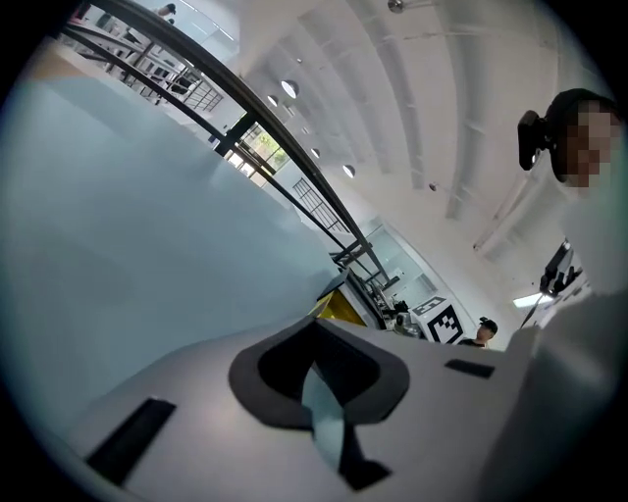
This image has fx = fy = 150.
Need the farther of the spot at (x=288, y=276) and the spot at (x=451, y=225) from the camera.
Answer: the spot at (x=451, y=225)
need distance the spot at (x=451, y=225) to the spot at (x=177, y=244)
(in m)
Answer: approx. 5.02 metres
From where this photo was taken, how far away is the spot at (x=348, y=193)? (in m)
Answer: approx. 5.78 metres
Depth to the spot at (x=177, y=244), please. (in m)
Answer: approx. 0.14 metres
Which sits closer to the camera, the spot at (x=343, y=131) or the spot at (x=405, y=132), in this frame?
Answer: the spot at (x=405, y=132)
